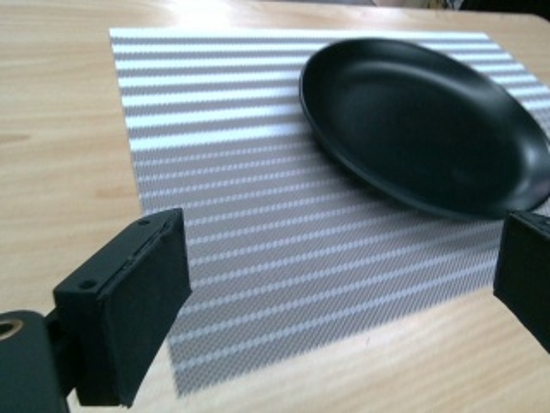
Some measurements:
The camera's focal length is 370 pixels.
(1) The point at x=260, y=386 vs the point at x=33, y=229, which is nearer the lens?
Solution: the point at x=260, y=386
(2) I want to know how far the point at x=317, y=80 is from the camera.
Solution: ~0.295 m
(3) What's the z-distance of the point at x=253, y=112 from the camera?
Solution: ~0.292 m
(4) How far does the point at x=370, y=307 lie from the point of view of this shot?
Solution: ~0.206 m
